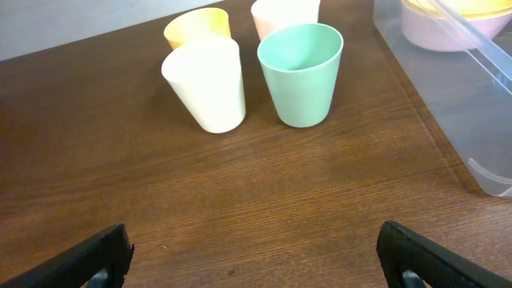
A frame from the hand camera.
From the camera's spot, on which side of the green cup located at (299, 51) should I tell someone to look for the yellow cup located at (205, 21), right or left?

left

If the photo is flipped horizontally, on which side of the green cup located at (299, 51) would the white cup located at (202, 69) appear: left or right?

right

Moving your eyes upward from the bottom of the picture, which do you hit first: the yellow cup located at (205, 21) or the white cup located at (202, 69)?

the white cup

